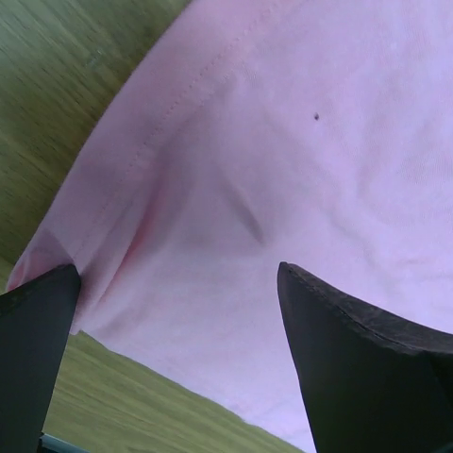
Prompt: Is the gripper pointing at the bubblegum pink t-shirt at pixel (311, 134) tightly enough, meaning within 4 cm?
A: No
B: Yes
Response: A

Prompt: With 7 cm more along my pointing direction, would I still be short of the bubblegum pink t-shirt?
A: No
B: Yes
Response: A

